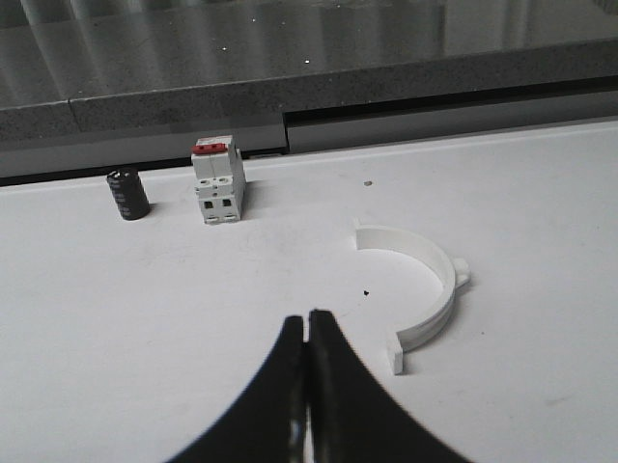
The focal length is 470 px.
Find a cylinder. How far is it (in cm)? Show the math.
Location: (123, 180)
Opposite edges: (118, 168), (139, 218)
Size in pixels = sqrt((139 - 118)^2 + (218 - 168)^2) = 54 px
Real size: about 5.4 cm
Distance from the camera = focal length * real size / size in pixels = 470 * 5.4 / 54 = 47.0 cm
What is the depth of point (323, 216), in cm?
45.5
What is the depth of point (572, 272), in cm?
35.4
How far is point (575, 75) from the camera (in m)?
0.510
